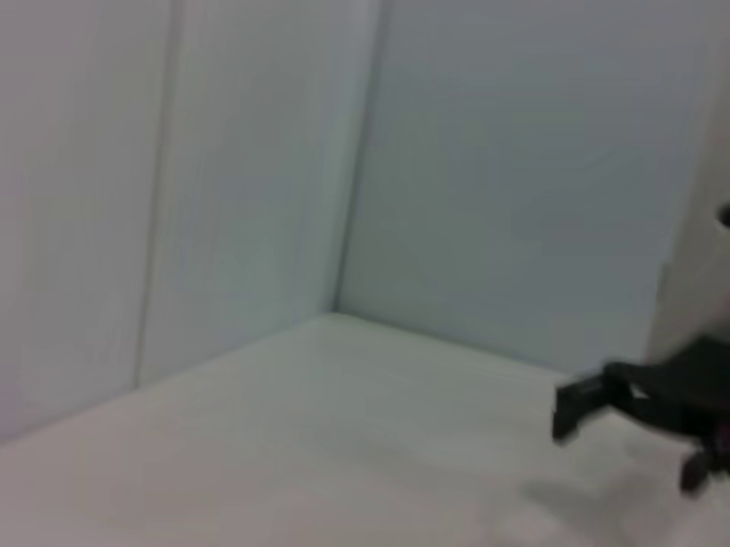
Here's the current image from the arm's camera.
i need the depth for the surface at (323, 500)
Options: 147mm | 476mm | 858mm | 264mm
476mm
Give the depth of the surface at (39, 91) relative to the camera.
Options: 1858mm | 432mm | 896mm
432mm
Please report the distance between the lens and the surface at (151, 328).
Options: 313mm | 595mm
595mm
